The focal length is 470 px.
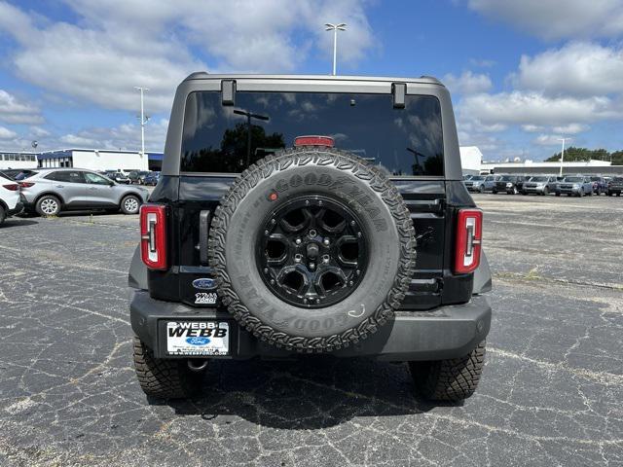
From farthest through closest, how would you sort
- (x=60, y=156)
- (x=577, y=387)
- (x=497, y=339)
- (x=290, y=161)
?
(x=60, y=156)
(x=497, y=339)
(x=577, y=387)
(x=290, y=161)

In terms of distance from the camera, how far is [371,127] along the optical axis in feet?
9.52

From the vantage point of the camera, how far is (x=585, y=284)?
6.64 m

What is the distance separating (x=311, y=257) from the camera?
7.68 ft

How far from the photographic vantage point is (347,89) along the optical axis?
285 centimetres

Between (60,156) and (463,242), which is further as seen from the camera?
(60,156)

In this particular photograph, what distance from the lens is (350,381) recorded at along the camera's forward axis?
3502 mm

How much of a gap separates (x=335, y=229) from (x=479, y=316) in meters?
1.00

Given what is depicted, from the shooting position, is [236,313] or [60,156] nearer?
[236,313]

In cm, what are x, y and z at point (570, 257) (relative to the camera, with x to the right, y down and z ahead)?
(493, 45, 890)

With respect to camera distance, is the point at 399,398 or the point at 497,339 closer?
the point at 399,398

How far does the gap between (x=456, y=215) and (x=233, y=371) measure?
211cm

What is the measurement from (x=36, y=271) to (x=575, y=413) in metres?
6.89

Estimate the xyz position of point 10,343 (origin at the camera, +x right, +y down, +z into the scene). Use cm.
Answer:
(-262, 96, 407)

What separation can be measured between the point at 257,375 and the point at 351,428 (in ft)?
3.31

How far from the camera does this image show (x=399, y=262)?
232 centimetres

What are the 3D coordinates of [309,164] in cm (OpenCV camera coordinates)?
(-1, -33, 228)

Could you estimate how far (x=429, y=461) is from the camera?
2.51 meters

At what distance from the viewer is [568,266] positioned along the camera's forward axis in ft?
26.2

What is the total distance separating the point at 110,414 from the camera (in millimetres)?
2947

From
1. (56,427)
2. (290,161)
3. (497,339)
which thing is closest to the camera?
(290,161)

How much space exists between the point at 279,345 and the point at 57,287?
4.75 m

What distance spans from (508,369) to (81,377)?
10.8 feet
